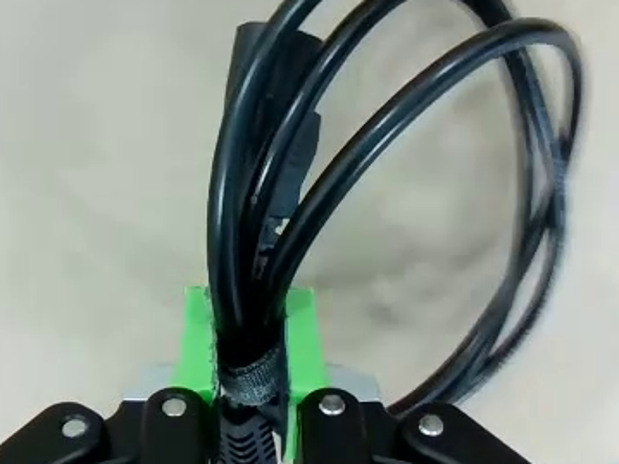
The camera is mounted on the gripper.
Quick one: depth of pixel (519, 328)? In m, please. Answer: Somewhere near 0.254m.
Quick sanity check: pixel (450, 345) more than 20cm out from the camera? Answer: yes
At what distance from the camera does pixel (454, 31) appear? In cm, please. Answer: Roughly 21.6cm.
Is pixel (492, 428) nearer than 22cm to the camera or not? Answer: no
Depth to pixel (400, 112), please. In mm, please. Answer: Approximately 133mm.
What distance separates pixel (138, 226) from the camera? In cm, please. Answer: Roughly 21.8cm from the viewpoint.
